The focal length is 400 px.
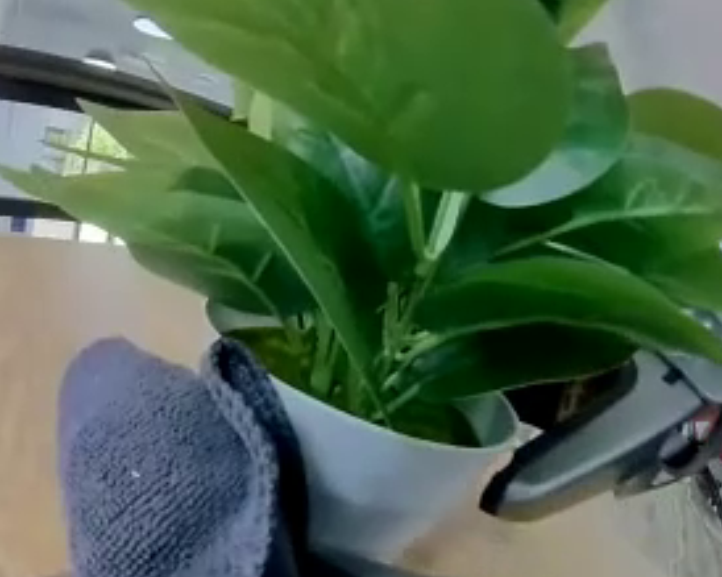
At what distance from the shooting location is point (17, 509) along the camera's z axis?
10.0 centimetres

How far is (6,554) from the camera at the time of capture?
3.21 inches

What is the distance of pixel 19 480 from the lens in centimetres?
11.2

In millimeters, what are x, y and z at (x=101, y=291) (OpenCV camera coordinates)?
(-252, -6, 340)

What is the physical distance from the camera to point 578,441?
14.6 cm

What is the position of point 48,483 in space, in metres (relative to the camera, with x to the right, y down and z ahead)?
(-0.129, 0.081, 0.119)

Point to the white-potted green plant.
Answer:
(407,222)

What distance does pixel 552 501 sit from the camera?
5.44 inches

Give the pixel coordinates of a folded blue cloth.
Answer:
[183, 538]

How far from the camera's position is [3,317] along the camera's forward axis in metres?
0.220

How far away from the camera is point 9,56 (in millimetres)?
390

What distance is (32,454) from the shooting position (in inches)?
5.07

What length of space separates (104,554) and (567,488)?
0.154 meters
